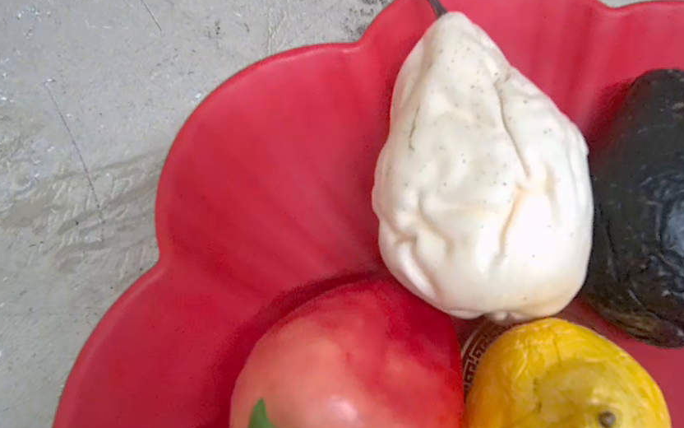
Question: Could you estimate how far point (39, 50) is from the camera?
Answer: 0.264 m

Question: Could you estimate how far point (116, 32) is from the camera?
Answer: 0.266 m

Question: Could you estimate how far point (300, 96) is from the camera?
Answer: 0.183 m

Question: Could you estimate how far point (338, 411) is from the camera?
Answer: 0.124 m

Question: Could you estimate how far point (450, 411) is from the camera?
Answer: 0.141 m

